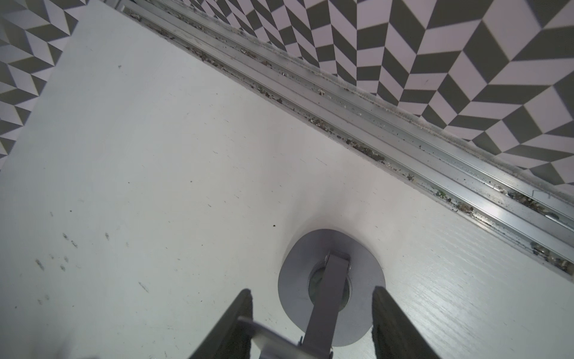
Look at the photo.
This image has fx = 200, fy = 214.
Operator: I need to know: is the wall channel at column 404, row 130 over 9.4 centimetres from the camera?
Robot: Yes
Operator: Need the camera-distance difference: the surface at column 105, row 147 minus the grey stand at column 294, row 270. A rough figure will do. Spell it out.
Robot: Seven centimetres
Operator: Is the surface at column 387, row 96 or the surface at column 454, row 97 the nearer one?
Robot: The surface at column 454, row 97
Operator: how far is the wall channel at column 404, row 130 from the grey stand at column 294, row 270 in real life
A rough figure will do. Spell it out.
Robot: Seventeen centimetres
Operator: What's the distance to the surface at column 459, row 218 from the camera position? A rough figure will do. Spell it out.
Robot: Sixteen centimetres
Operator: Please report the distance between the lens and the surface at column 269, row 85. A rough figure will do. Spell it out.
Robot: Twenty-four centimetres
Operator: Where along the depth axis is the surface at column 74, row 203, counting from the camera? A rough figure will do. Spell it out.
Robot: Twenty-four centimetres
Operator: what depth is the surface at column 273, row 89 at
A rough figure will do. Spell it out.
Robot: Twenty-four centimetres
